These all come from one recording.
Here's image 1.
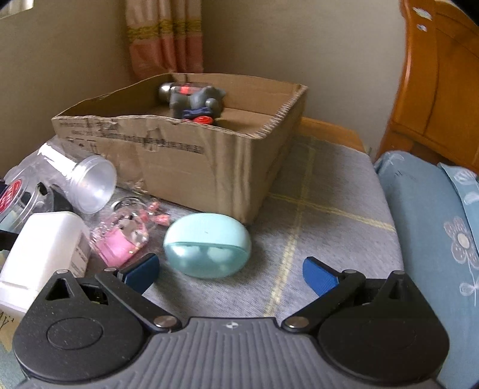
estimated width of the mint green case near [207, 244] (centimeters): 5.8
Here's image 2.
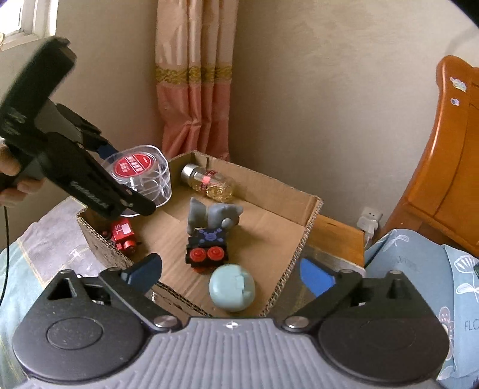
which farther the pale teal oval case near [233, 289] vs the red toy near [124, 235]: red toy
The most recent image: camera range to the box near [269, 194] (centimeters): 37.0
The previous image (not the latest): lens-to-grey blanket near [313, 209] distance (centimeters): 19.8
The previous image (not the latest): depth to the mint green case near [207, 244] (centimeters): 13.6
